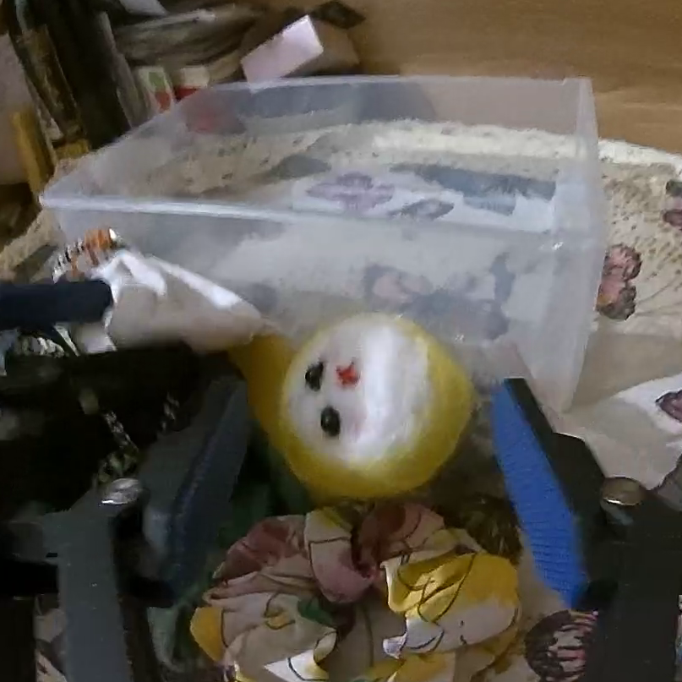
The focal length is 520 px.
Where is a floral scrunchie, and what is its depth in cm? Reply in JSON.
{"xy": [276, 612], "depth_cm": 11.2}
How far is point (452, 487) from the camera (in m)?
0.158
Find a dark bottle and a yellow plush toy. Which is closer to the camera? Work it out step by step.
Dark bottle: pixel (51, 28), depth ≈ 31.5 cm
Yellow plush toy: pixel (370, 406), depth ≈ 11.4 cm
Depths: 11.4 < 31.5
Answer: yellow plush toy
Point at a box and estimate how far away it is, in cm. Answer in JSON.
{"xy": [445, 204], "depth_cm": 31.4}
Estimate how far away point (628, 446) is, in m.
0.163
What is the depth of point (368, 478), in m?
0.116
